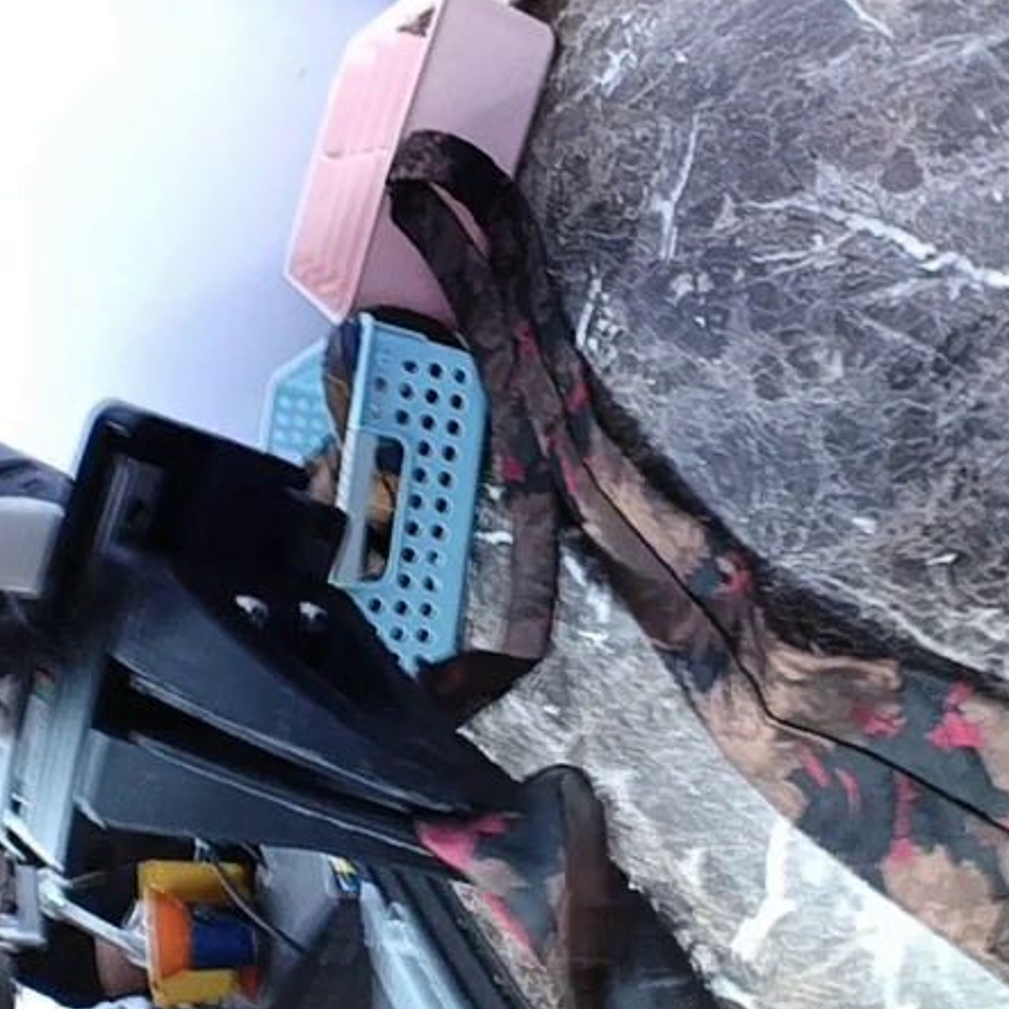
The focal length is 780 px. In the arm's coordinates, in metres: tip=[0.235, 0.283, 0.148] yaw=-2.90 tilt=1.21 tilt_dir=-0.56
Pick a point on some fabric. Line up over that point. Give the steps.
Fabric: at (923, 777)
Going straight down, the gripper lands at: (995, 814)
Error right in the image: about -0.021 m
Error up in the image: about 0.010 m
Image right, in the arm's axes = (cos(yaw), sin(yaw)) = (cos(-2.90), sin(-2.90)) = (-0.971, -0.239)
Image up, in the arm's axes = (-sin(yaw), cos(yaw)) = (0.239, -0.971)
Move = error right * image right + error up * image up = -0.021 * (-0.971, -0.239) + 0.010 * (0.239, -0.971) = (0.023, -0.005) m
Goal = tip + move = (0.235, 0.283) + (0.023, -0.005) = (0.258, 0.278) m
Length of the move = sqrt(0.023^2 + (-0.005)^2) = 0.024 m
Lined up to begin with (within 0.02 m)? 0.024 >= 0.02, so no
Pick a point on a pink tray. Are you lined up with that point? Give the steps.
Pink tray: at (456, 62)
Going straight down, the gripper lands at: (995, 814)
Error right in the image: about -0.185 m
Error up in the image: about 0.401 m
Image right, in the arm's axes = (cos(yaw), sin(yaw)) = (cos(-2.90), sin(-2.90)) = (-0.971, -0.239)
Image up, in the arm's axes = (-sin(yaw), cos(yaw)) = (0.239, -0.971)
Move = error right * image right + error up * image up = -0.185 * (-0.971, -0.239) + 0.401 * (0.239, -0.971) = (0.275, -0.345) m
Goal = tip + move = (0.235, 0.283) + (0.275, -0.345) = (0.510, -0.062) m
Length of the move = sqrt(0.275^2 + (-0.345)^2) = 0.441 m
Lined up (within 0.02 m)? 0.441 >= 0.02, so no
